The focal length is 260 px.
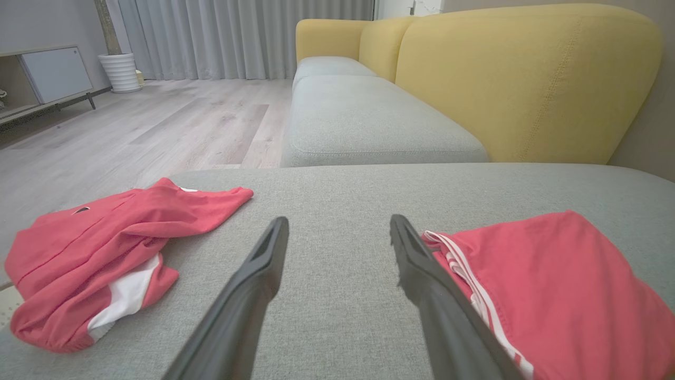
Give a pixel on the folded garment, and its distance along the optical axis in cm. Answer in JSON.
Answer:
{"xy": [549, 284], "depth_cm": 21.8}

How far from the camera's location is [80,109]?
2.137 m

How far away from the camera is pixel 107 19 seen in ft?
7.945

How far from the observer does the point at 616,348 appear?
0.540ft

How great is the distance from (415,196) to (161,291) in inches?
12.92

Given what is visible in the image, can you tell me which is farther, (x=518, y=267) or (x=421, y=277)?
(x=518, y=267)

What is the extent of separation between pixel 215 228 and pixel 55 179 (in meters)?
1.435

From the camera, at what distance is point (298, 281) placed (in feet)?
0.838

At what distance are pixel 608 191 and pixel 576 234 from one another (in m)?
0.267

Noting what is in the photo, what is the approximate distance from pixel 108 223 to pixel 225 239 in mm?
112

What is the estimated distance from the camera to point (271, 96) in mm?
2640

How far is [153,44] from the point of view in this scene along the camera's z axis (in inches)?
123.50

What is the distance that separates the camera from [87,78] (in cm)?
201.4

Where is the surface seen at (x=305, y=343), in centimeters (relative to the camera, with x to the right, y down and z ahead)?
(-2.6, 11.6, 20.9)

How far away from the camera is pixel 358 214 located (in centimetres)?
34.3

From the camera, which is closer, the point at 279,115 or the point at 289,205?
the point at 289,205

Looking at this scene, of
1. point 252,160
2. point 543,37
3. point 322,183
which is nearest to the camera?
point 322,183

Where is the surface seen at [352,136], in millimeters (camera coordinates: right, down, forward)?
(40, -169, 675)
